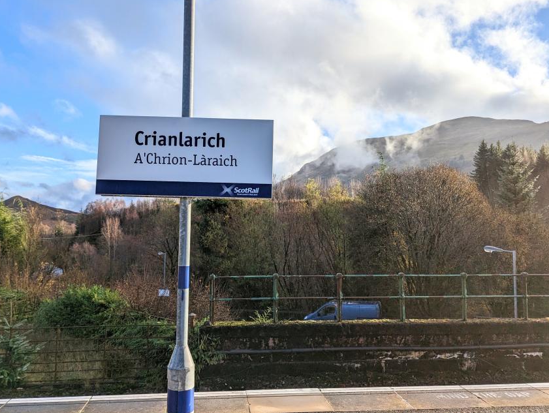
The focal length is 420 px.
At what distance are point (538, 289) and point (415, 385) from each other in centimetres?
1943

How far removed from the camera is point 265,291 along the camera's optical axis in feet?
108

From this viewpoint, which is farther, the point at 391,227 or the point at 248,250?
the point at 248,250

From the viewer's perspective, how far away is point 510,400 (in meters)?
6.66

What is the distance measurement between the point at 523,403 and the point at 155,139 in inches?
263

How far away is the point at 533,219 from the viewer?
27.4 m

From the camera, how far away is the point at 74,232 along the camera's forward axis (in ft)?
242

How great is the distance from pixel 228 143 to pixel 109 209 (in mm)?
77825

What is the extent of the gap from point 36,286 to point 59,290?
1305 millimetres

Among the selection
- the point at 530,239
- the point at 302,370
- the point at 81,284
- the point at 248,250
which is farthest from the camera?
the point at 248,250

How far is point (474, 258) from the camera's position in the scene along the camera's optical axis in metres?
25.8

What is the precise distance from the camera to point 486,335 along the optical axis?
8801mm

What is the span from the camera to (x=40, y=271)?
22726 mm

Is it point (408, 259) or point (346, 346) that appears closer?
point (346, 346)

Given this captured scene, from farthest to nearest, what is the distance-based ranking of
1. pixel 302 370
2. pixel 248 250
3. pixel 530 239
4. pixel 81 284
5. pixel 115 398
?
pixel 248 250
pixel 530 239
pixel 81 284
pixel 302 370
pixel 115 398

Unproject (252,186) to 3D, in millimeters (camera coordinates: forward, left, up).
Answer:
(5388, 282, 254)

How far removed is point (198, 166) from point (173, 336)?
18.7ft

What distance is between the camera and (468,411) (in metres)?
6.21

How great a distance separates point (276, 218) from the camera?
3699 centimetres

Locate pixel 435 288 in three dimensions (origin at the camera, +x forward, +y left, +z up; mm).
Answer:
(26077, -9933, -5071)

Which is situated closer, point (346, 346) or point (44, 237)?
point (346, 346)

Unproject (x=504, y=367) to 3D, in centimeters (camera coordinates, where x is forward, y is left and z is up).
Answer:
(883, -477, -332)

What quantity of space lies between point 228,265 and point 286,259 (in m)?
5.01
